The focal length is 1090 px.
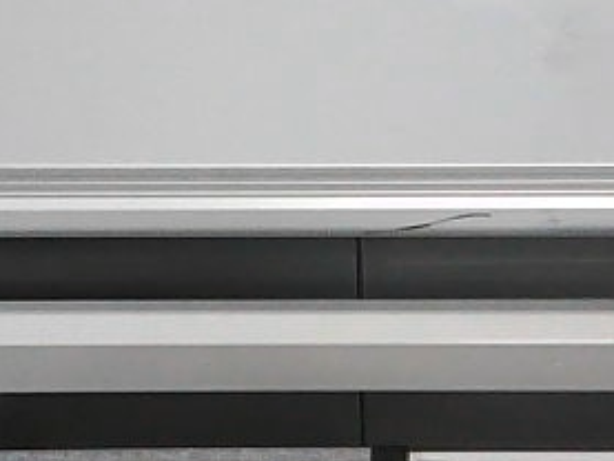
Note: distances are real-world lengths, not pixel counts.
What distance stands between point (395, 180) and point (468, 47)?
0.04 meters

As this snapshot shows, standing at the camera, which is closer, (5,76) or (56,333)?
(5,76)

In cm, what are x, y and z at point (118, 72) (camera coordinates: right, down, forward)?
(-4.5, -3.8, 26.8)

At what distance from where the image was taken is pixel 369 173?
27.8 cm

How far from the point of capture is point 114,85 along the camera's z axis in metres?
0.27

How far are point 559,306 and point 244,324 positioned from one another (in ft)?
0.29

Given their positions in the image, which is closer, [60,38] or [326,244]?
[60,38]

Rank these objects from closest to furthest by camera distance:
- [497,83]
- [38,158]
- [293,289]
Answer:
1. [497,83]
2. [38,158]
3. [293,289]

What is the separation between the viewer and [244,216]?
0.28m

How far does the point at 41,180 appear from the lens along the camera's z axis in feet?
0.94

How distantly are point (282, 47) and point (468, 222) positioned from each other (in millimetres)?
66

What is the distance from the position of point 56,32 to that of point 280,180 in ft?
0.21

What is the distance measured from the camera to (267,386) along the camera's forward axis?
1.038 feet

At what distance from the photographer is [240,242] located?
0.969 feet

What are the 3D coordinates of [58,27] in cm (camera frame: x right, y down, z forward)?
(-5.8, -4.8, 26.2)

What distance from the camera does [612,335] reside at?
298 millimetres

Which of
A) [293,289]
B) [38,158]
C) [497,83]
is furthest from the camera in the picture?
[293,289]

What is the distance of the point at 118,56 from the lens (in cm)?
26.5

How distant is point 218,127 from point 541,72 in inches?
3.18

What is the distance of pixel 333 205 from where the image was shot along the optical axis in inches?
11.01

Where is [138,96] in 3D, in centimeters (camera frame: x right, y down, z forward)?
(-4.1, -3.3, 27.1)

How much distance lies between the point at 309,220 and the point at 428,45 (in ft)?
0.18

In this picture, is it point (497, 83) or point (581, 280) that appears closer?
point (497, 83)
